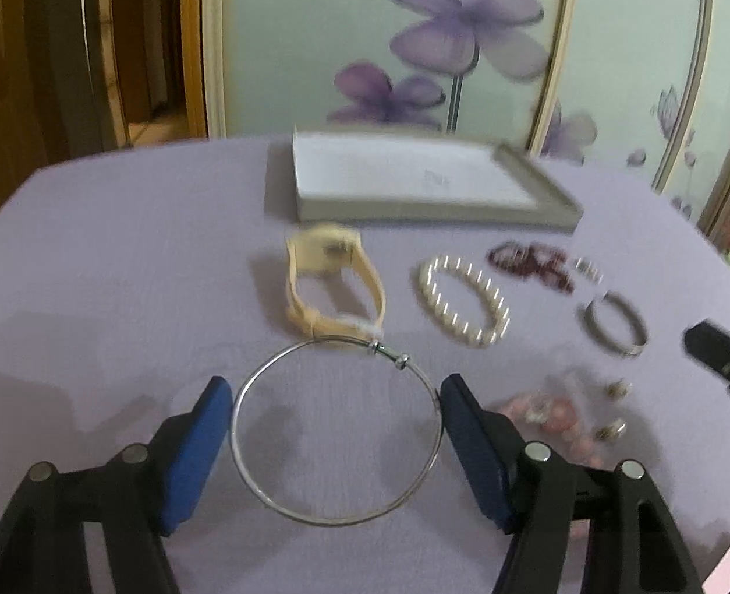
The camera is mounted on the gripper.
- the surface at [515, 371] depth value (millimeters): 208
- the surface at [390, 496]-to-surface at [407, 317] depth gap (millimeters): 82
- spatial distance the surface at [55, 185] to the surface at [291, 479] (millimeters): 459
